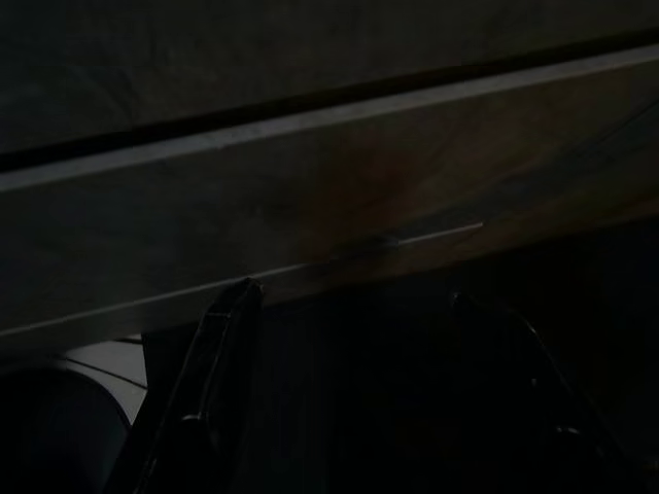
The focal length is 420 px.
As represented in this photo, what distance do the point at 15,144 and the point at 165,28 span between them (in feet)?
0.194

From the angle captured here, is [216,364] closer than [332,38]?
Yes

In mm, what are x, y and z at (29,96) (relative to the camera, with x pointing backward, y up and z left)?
(-96, 35, 71)

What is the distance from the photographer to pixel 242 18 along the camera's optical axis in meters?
0.091

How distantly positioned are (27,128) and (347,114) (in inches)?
3.62

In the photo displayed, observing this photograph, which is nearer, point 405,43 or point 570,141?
point 405,43

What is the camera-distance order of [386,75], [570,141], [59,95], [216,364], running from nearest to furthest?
[216,364] < [59,95] < [386,75] < [570,141]

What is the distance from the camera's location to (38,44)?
83 millimetres

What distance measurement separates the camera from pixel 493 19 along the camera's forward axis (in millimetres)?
111

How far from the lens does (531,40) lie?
12.6 centimetres

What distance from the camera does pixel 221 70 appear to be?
105 mm

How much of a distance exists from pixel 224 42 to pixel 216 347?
69 mm

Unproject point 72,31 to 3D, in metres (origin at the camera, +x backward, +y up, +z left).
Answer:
(-0.082, 0.042, 0.052)

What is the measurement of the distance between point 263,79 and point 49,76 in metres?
0.049

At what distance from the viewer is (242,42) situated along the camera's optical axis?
3.84 inches

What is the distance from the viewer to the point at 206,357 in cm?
7.5

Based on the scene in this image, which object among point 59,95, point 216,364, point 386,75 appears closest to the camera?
point 216,364

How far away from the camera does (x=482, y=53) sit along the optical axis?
125 mm

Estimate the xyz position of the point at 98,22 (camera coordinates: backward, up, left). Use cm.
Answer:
(-8.1, 4.4, 4.6)

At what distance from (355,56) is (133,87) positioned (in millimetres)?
58

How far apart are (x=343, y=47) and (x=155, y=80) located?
1.90 inches

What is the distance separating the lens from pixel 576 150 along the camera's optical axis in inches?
9.78

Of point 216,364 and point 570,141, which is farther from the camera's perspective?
point 570,141
